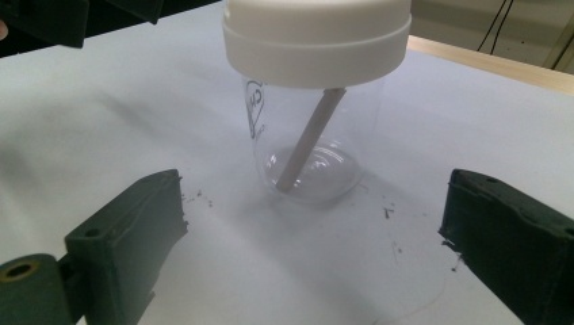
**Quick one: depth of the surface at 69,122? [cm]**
Around 25.7cm

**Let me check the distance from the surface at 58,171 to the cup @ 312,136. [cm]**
Around 19.0cm

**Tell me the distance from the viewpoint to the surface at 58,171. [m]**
Around 0.211m

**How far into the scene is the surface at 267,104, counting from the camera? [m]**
Around 0.139m

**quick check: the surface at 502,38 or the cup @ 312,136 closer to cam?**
The cup @ 312,136

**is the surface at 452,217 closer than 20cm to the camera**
Yes

